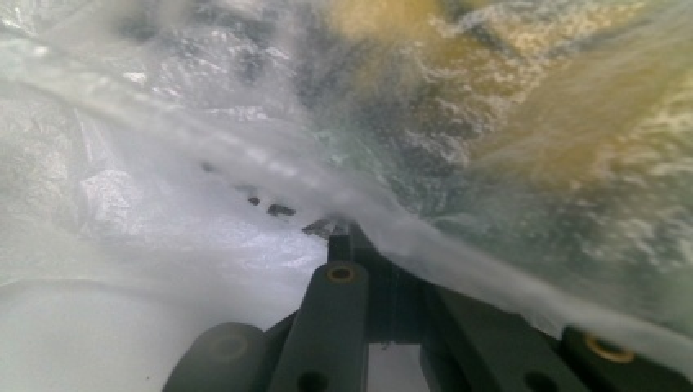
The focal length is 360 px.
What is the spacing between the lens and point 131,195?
0.160 metres

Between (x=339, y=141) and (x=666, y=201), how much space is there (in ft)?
0.396

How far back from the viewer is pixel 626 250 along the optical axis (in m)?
0.121

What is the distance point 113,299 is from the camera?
0.498 feet

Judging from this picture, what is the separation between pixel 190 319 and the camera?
144 mm

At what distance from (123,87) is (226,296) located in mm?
107

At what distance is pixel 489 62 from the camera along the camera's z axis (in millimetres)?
153

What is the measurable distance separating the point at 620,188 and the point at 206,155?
0.164 meters

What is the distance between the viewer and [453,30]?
15.5 cm

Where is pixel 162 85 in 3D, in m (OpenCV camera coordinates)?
(-0.084, -0.051, 0.163)

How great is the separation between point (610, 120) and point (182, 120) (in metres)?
0.180

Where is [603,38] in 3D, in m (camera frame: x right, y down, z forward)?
(0.115, -0.070, 0.156)

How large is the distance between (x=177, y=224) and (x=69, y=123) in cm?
7.1

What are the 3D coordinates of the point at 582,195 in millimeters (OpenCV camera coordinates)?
(89, 0, 132)

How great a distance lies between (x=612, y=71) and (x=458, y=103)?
7.1cm

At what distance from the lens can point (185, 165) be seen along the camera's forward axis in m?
0.158

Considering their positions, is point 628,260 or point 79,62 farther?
point 79,62

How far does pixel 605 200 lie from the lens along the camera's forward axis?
130 millimetres

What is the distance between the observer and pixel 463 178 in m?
0.135
